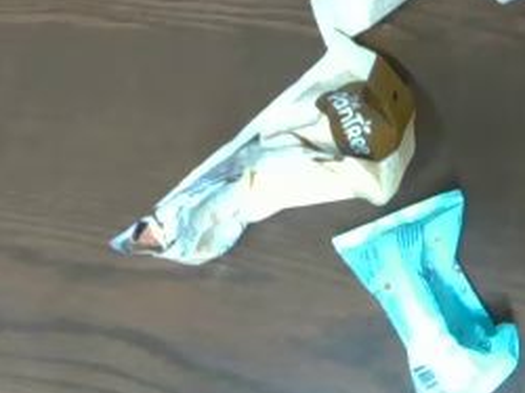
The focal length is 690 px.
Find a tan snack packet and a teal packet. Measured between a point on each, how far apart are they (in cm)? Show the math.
Tan snack packet: pixel (326, 143), depth ≈ 43.6 cm
Teal packet: pixel (400, 249), depth ≈ 39.8 cm
Offset in the image plane ≈ 7.2 cm
Depth offset = 43.6 − 39.8 = 3.8 cm
Total distance = √(offset in the image plane² + depth offset²) = √(7.2² + 3.8²) = 8.1 cm
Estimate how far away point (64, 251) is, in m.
0.502
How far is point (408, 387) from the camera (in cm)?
41.2
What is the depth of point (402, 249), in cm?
39.8
